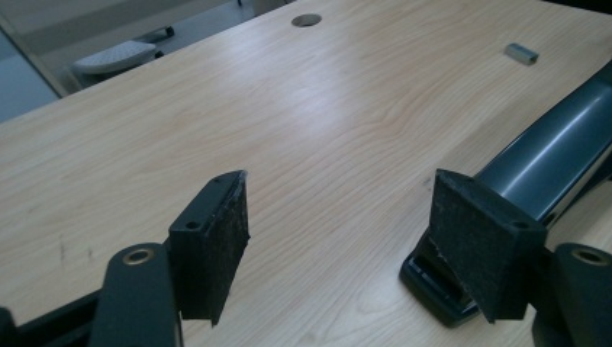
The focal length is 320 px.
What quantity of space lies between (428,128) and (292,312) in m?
0.21

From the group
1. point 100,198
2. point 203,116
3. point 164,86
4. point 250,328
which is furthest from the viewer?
point 164,86

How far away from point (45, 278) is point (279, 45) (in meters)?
0.38

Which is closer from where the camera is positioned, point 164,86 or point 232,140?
point 232,140

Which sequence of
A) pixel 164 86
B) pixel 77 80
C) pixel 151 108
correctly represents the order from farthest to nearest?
pixel 77 80 > pixel 164 86 > pixel 151 108

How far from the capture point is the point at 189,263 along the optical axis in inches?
2.77

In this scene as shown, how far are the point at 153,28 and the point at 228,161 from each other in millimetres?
1335

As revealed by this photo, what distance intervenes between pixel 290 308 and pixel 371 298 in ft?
0.18

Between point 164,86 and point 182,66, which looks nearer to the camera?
point 164,86

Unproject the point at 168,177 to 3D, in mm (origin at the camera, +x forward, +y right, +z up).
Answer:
(308, -134, -4)

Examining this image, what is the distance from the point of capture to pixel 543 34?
387 millimetres

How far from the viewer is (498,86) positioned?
0.33m

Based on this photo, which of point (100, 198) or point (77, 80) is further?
point (77, 80)

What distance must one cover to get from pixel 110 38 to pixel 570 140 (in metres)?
1.53

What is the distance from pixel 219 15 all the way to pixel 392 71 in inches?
83.37

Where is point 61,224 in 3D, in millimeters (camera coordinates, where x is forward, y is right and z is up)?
(285, -223, -46)

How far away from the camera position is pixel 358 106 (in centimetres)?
34.1

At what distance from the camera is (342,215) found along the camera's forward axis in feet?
0.83

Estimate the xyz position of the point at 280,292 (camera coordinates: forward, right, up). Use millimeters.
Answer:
(217, -18, -82)

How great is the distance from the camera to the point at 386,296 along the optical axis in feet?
0.68

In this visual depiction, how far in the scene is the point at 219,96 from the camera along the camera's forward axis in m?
0.39

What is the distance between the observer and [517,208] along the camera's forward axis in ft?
0.24

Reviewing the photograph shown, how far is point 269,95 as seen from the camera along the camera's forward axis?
37.9 cm
